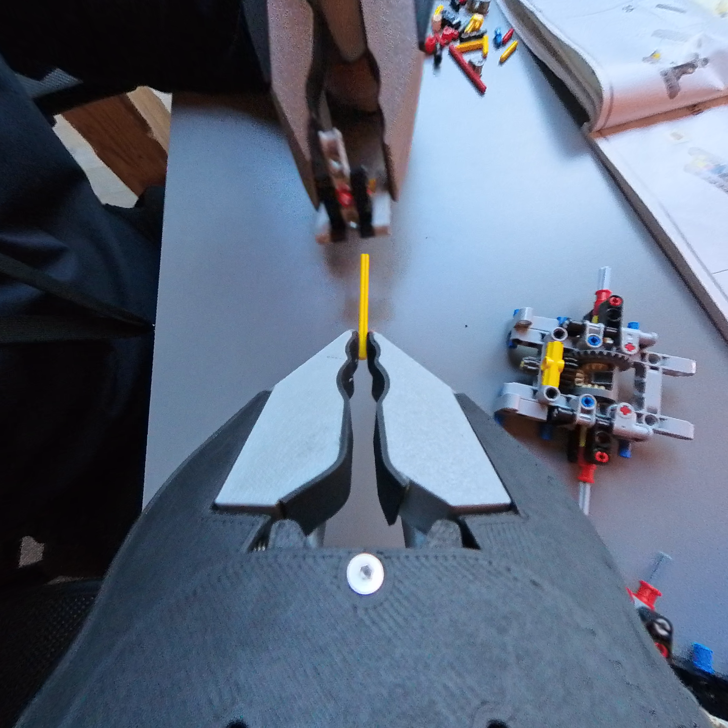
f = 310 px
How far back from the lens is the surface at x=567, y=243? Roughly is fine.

~20 cm

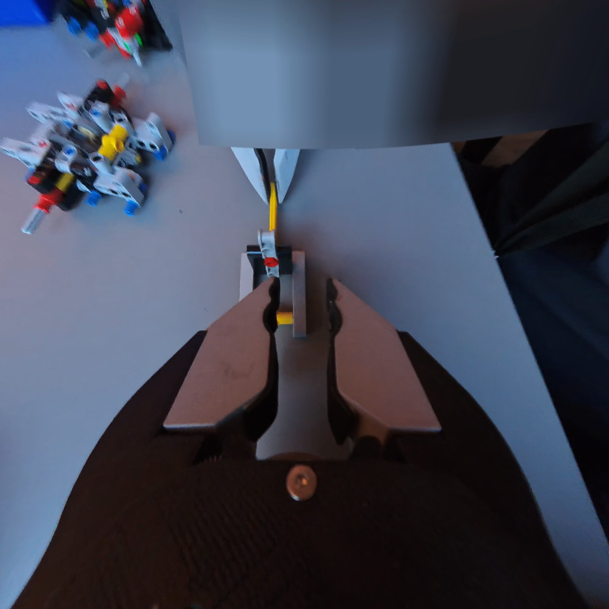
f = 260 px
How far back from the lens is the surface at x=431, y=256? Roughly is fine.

~17 cm

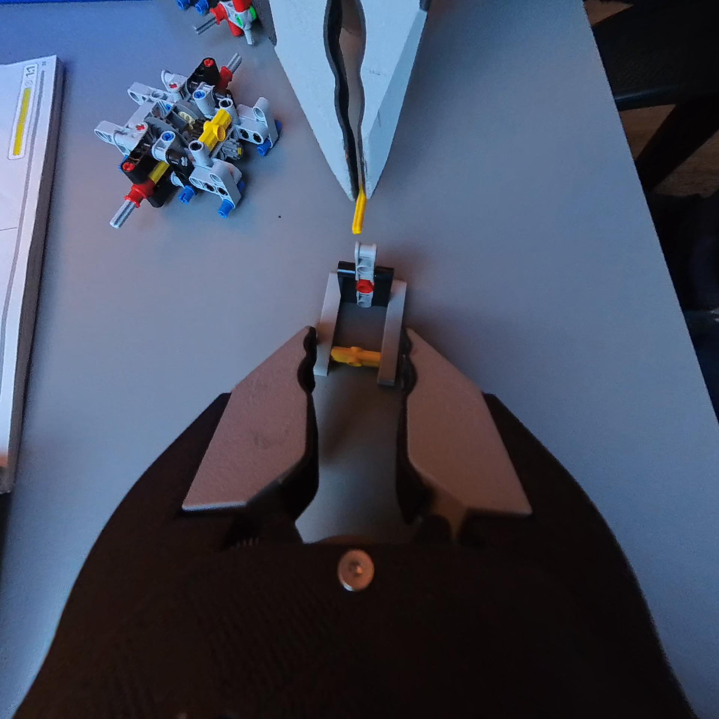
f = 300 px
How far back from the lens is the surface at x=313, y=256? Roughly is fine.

~17 cm

